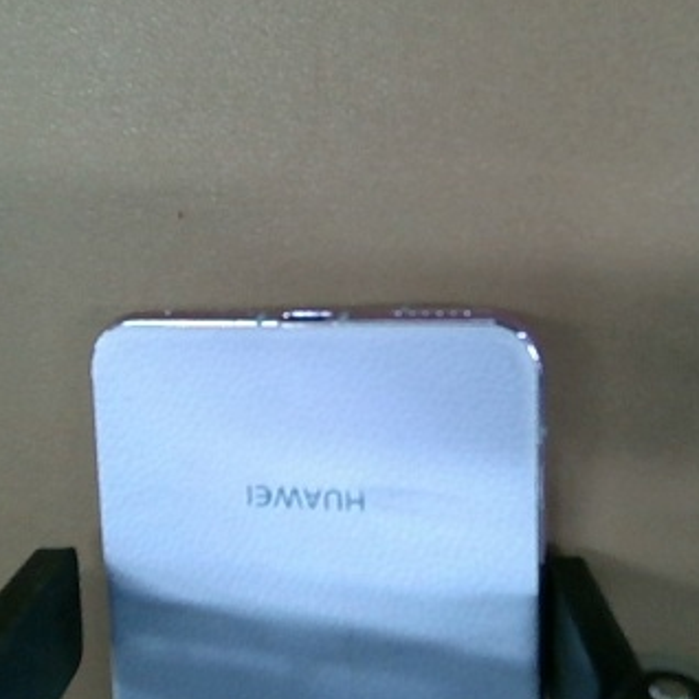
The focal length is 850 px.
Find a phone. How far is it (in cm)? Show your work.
Location: (315, 489)
Edge pixels: (104, 553), (544, 553)
Size in pixels = 544 − 104 = 440 px
Actual size ≈ 7.4 cm
Distance = focal length × actual size / size in pixels = 850 × 7.4 / 440 = 14.3 cm
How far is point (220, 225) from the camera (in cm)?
15.2
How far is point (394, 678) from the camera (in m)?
0.141
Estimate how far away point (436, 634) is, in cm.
14.0
